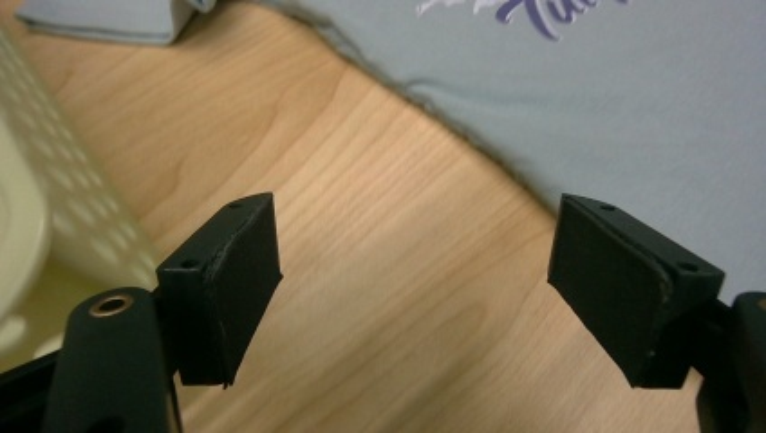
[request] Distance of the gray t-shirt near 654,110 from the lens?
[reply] roughly 167 mm
